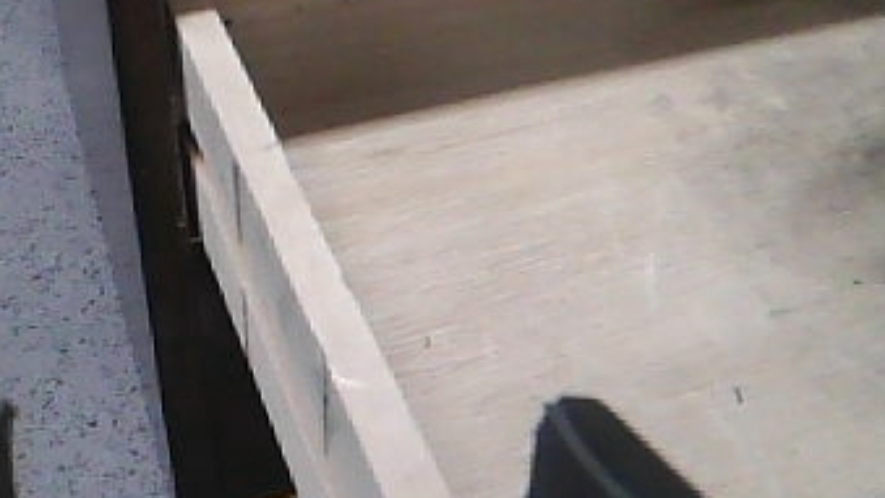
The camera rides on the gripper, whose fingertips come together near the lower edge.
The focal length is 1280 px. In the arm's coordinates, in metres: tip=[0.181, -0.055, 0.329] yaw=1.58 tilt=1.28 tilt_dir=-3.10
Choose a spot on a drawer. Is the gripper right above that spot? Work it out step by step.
Drawer: at (586, 129)
Spot straight below the gripper: below the image
Gap right in the image ≈ 0.073 m
Gap up in the image ≈ 0.179 m
Image right, in the arm's axes = (cos(yaw), sin(yaw)) = (cos(1.58), sin(1.58)) = (-0.009, 1.000)
Image up, in the arm's axes = (-sin(yaw), cos(yaw)) = (-1.000, -0.009)
Move = gap right * image right + gap up * image up = 0.073 * (-0.009, 1.000) + 0.179 * (-1.000, -0.009) = (-0.180, 0.071) m
Target = tip + move = (0.181, -0.055) + (-0.180, 0.071) = (0.001, 0.016) m
Distance to move = sqrt((-0.180)^2 + 0.071^2) = 0.193 m
Lined up (within 0.02 m)? 0.193 >= 0.02, so no
